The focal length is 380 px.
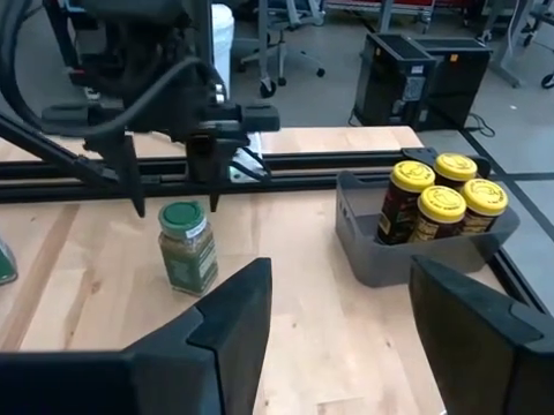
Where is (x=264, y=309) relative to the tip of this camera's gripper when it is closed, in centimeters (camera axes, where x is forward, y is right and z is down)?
(-1.6, -2.1, 0.6)

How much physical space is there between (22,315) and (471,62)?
2450 mm

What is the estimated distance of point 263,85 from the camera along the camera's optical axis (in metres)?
2.685

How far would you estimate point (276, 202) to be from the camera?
1.826ft

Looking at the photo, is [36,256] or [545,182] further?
[545,182]

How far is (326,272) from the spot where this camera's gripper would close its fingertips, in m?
0.359

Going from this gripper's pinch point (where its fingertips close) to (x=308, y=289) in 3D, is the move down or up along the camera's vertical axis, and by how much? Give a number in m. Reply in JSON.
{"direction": "down", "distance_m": 0.078}

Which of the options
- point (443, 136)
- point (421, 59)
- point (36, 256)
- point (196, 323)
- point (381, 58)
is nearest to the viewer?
point (196, 323)

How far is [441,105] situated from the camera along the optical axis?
7.541 ft

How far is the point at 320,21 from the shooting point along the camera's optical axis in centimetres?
297.5

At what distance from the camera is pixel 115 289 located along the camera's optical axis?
435mm

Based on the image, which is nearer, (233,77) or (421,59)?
(421,59)

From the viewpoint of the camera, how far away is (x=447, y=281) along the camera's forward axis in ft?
0.280

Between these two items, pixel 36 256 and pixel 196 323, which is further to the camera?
pixel 36 256

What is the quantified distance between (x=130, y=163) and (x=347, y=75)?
2974 mm

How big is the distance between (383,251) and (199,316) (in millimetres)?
345

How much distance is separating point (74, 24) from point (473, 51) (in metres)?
2.427

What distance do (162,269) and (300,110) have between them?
2.222 meters

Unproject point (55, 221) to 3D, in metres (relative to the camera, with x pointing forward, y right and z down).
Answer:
(0.516, -0.292, 0.019)

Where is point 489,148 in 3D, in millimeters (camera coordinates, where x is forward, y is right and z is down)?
(2321, 1376, -384)

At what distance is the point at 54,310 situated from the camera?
0.414m

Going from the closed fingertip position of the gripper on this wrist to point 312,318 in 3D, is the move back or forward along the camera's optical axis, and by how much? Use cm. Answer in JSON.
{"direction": "forward", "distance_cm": 30.2}

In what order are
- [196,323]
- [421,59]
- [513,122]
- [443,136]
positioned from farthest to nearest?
1. [513,122]
2. [443,136]
3. [421,59]
4. [196,323]

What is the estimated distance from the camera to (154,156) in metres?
0.627

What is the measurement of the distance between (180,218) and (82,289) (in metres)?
0.162

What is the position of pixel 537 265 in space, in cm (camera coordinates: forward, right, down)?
(158.7, 116.4, 26.1)

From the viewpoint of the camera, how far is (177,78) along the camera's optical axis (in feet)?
0.930
